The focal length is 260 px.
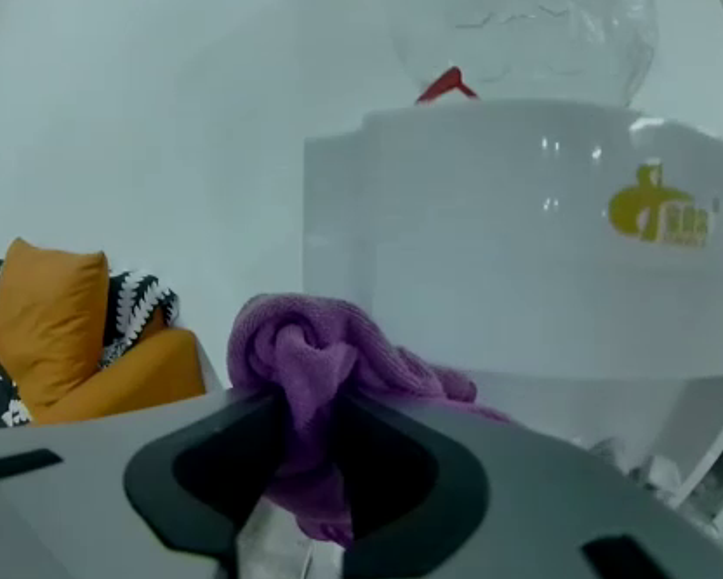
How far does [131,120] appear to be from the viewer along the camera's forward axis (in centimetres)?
34.5

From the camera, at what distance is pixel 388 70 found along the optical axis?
347 mm

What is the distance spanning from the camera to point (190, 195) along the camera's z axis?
0.410m

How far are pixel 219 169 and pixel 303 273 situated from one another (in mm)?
248

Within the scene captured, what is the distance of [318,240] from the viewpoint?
1.380ft

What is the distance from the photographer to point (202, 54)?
0.317 meters

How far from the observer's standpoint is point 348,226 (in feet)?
1.334

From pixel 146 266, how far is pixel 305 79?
506mm

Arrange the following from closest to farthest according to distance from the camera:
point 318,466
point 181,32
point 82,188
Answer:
point 318,466 → point 181,32 → point 82,188

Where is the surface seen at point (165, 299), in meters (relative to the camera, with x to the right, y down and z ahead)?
(-0.423, 0.033, 0.478)

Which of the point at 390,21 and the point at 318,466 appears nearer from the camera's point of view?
the point at 318,466

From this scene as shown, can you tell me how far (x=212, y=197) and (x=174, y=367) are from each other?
352mm

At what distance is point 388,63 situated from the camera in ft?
1.124

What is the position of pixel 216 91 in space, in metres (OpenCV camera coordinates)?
(-0.254, -0.359, 0.347)

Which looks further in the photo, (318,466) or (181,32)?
(181,32)

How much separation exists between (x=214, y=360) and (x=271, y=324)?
545mm

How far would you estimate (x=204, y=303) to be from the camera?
1.602ft

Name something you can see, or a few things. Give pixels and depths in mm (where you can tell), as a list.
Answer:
- purple cloth [317, 364]: 98 mm
- white water dispenser [543, 242]
